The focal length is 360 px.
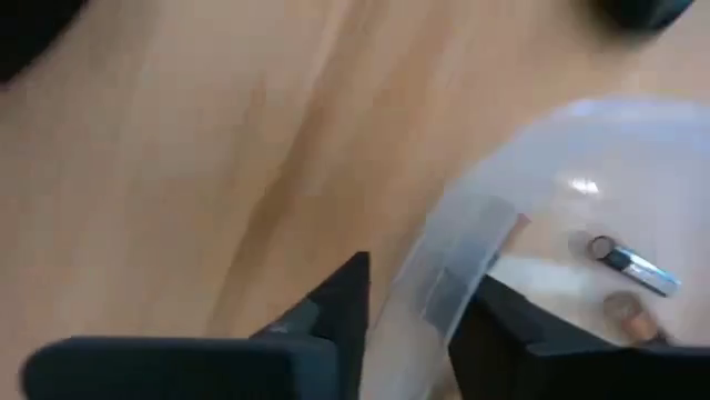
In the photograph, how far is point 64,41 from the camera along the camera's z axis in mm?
102

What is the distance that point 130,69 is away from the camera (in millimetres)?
106

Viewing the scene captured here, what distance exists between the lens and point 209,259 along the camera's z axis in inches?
4.71

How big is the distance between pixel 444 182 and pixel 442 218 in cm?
1.4

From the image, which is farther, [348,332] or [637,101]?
[637,101]

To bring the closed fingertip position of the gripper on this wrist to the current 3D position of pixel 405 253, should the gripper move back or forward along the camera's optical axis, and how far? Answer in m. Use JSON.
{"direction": "forward", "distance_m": 0.027}

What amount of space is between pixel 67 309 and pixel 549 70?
0.19 m

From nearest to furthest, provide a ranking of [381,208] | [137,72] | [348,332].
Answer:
[348,332], [137,72], [381,208]

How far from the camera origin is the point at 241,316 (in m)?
0.12

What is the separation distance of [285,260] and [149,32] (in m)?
0.08

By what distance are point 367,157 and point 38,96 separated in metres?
0.10

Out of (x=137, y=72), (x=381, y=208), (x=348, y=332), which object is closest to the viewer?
(x=348, y=332)

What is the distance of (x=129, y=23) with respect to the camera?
104mm

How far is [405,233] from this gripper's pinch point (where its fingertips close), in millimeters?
28

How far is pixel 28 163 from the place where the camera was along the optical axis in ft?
0.34

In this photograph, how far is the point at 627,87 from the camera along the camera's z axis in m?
0.15

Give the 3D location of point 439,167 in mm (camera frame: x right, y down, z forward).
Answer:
(31, -13, 135)

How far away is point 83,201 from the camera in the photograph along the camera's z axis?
4.27 inches

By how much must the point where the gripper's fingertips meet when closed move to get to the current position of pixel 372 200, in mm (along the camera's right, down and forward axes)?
(-5, -20, 21)

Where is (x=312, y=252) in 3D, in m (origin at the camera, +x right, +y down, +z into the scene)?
(-0.016, 0.018, 0.128)

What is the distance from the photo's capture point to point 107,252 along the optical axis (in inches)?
4.41

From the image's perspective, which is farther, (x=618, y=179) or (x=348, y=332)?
(x=618, y=179)

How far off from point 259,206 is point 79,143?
5.5cm

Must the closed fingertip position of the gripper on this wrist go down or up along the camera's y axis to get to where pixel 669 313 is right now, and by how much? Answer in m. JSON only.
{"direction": "down", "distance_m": 0.029}

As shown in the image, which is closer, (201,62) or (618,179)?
(201,62)

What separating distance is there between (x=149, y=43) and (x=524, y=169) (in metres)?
0.14

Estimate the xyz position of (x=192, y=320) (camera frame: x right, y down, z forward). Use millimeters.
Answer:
(-56, 40, 121)
